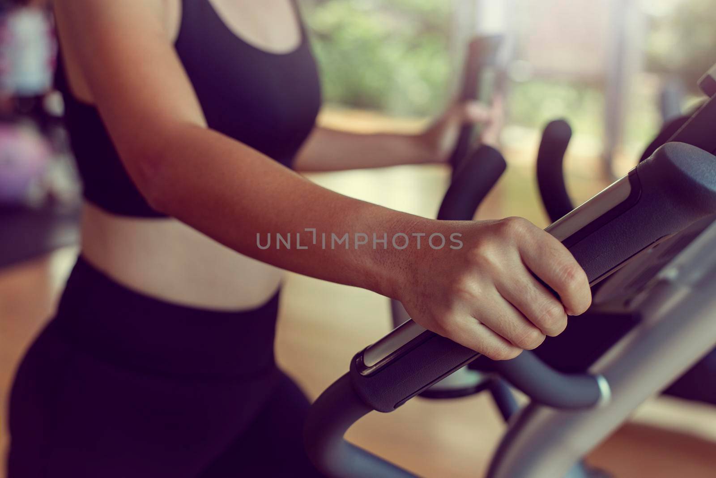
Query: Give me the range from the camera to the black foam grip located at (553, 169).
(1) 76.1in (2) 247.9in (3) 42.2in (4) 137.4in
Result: (3)
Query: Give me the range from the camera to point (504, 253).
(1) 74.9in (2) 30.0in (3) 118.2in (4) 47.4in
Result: (2)
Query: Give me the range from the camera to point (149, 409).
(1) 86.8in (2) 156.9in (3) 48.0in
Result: (3)
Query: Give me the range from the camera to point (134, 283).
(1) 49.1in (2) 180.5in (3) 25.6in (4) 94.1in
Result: (1)
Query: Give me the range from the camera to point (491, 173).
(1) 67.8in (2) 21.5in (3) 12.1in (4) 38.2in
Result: (4)
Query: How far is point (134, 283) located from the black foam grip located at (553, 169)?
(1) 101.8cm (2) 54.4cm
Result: (2)
